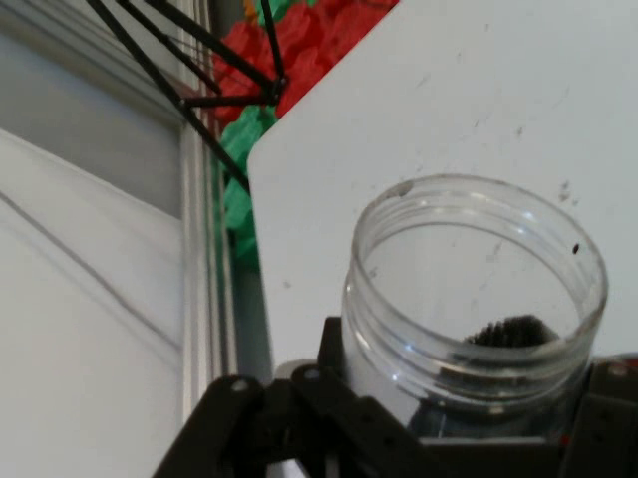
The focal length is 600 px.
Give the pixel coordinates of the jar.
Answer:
[478, 304]

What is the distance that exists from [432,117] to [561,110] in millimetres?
154

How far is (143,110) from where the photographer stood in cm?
116.3

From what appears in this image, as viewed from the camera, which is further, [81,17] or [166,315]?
[81,17]

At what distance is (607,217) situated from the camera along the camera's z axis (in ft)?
1.575

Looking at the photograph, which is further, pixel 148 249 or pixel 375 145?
pixel 148 249

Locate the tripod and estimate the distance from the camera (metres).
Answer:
(241,68), 0.988 metres

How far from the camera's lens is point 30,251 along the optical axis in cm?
79.3

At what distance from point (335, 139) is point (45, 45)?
58.4cm

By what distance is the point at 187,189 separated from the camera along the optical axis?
1051 mm

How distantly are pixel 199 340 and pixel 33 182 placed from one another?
0.326m

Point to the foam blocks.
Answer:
(288,59)

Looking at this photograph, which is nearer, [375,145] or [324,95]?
[375,145]

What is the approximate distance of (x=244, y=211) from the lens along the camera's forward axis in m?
0.978

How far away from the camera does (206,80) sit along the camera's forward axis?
1159 mm

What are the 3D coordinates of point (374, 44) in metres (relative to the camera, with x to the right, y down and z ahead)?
(0.074, -0.262, 0.811)

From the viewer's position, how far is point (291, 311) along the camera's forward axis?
701mm

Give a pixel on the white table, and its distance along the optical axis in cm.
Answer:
(399, 129), 70.3 cm

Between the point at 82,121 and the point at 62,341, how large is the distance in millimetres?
421

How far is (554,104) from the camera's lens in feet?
1.842

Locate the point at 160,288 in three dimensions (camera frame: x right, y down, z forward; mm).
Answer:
(-243, 76, 928)
